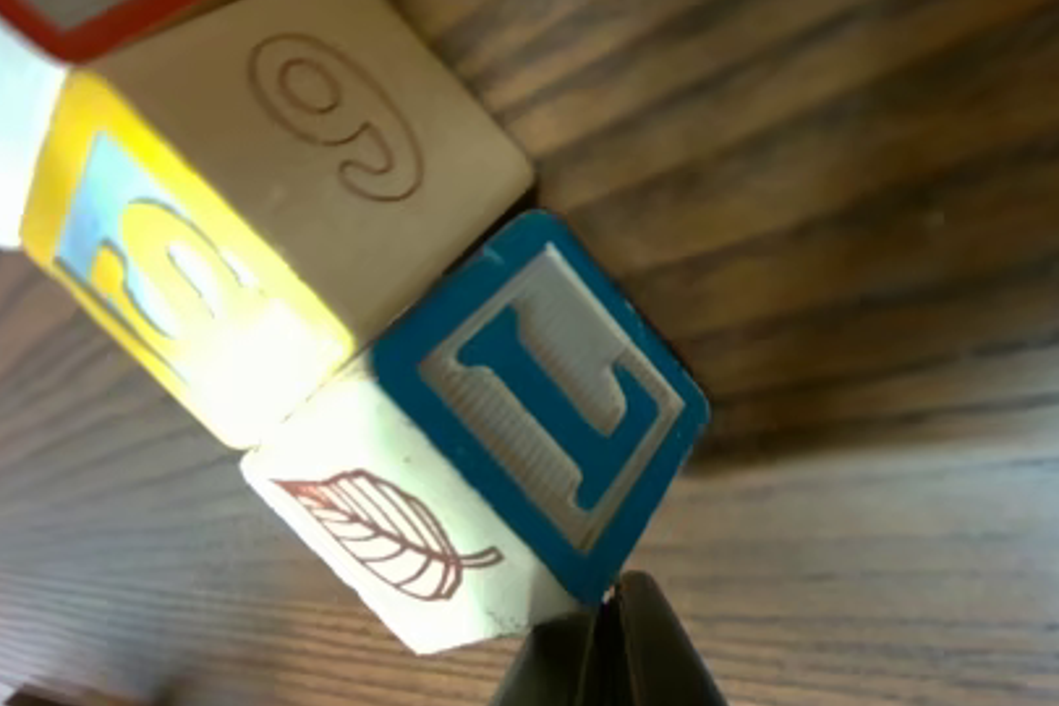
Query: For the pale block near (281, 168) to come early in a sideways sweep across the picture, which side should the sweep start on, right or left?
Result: Left.
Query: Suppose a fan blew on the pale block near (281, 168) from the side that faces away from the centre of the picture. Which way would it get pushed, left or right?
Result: Right.
